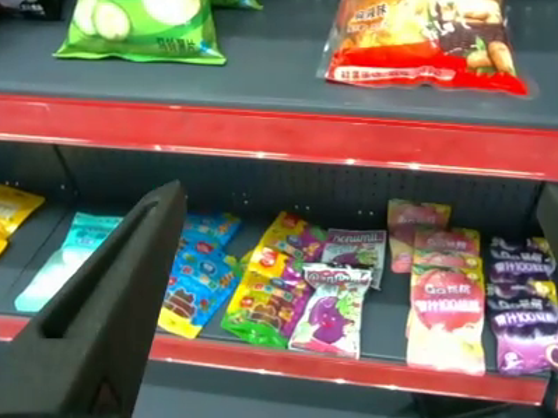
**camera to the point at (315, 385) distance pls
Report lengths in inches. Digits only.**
38.8

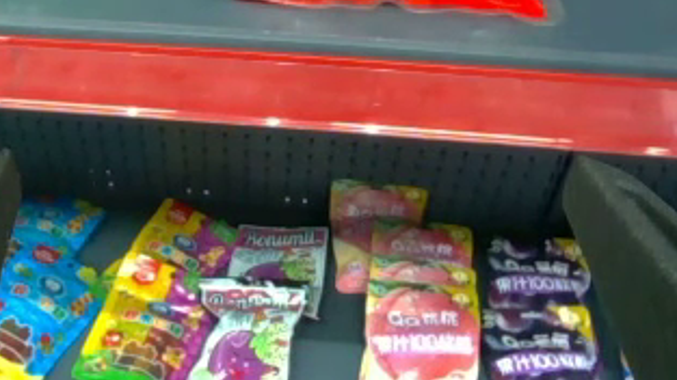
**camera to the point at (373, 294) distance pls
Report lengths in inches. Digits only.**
28.3

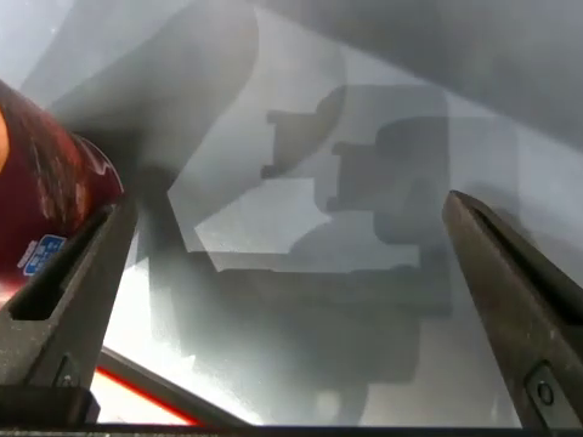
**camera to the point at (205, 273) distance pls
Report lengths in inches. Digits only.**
5.3

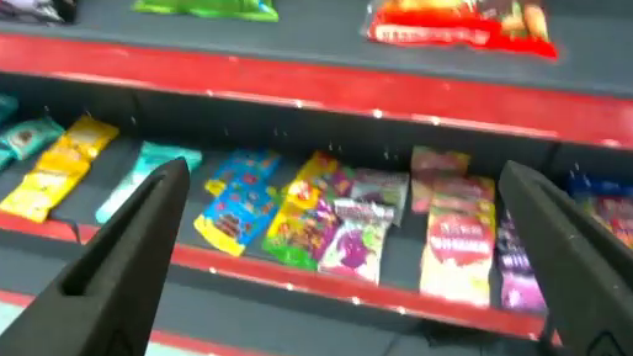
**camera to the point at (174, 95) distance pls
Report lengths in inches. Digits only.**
34.4

